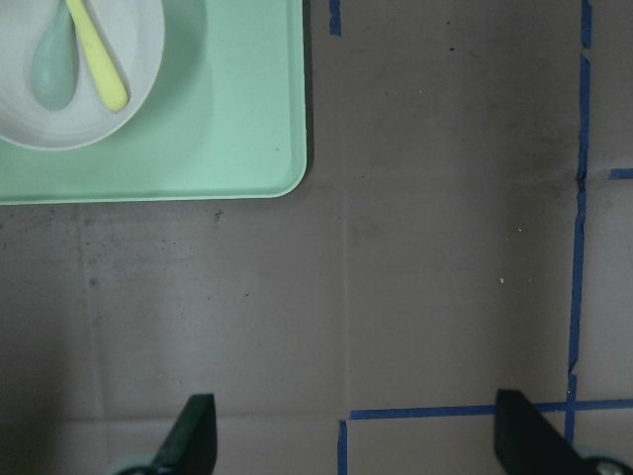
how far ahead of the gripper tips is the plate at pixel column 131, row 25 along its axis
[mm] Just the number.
284

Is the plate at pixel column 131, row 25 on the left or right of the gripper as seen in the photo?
left

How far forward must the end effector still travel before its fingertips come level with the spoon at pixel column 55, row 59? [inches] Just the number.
11.1

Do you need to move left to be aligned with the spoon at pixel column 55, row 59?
Yes

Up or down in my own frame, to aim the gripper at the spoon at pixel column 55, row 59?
up

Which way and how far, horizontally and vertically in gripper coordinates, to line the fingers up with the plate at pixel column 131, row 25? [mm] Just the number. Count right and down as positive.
(-184, -221)

